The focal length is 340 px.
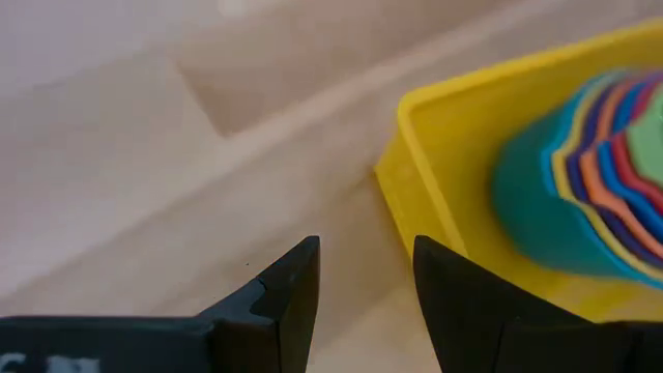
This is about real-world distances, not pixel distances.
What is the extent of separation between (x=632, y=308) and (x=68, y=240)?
10.66 inches

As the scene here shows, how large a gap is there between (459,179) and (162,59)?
5.66 inches

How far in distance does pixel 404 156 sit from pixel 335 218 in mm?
46

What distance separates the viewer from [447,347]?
81 mm

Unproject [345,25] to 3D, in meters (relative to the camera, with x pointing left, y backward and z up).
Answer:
(-0.006, -0.171, 0.084)

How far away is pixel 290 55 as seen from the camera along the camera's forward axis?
0.159 metres

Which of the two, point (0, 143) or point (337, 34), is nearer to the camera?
point (0, 143)

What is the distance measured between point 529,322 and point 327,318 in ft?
0.323

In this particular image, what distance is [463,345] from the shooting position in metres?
0.072

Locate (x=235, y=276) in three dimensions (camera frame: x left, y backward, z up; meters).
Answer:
(0.040, -0.134, -0.034)

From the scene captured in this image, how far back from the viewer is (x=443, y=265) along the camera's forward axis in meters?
0.083

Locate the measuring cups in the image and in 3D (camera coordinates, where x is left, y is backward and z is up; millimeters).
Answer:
[591, 176], at (-91, -118, 5)

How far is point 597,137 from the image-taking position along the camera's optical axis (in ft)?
0.389

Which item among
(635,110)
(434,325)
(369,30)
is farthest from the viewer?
(369,30)

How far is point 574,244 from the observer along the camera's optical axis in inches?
5.04

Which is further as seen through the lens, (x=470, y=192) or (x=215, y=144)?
(x=470, y=192)

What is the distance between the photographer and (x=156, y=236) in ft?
0.421

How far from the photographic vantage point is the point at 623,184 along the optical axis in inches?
4.42
